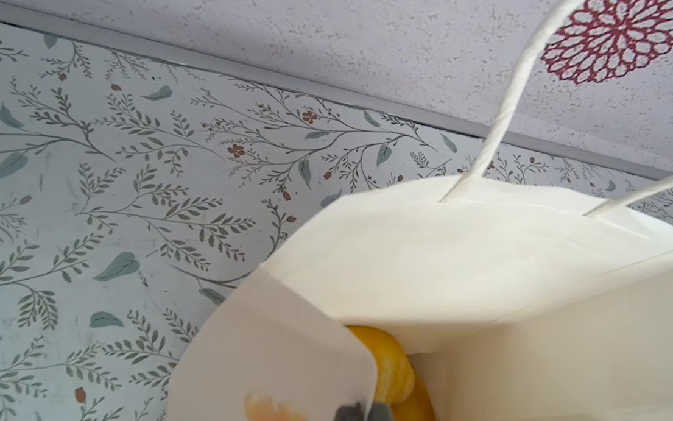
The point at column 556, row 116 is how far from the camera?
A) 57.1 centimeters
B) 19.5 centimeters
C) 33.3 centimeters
A)
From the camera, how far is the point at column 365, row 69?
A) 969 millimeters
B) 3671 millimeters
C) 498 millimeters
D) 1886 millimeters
C)
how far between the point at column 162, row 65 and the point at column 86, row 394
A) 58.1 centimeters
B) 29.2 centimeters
B)
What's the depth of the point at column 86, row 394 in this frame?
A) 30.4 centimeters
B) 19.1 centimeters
A)
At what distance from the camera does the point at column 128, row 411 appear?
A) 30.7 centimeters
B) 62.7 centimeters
A)
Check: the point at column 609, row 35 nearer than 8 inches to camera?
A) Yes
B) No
B)
